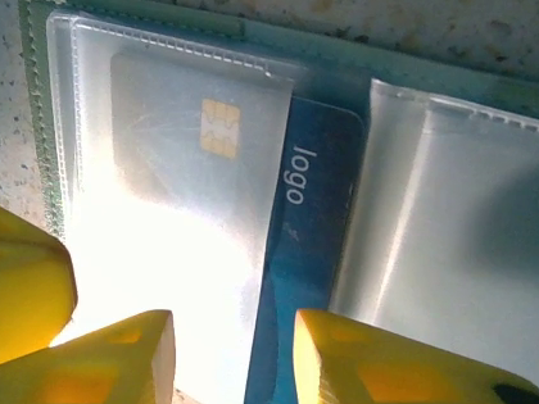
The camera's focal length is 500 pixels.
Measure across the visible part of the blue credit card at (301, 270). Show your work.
True size ≈ 1.4 cm
Edge pixels: (264, 264), (334, 276)
Size in the image = √((334 - 264)² + (276 - 264)²) = 71 px
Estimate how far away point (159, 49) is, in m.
0.099
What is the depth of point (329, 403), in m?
0.064
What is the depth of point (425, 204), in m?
0.082
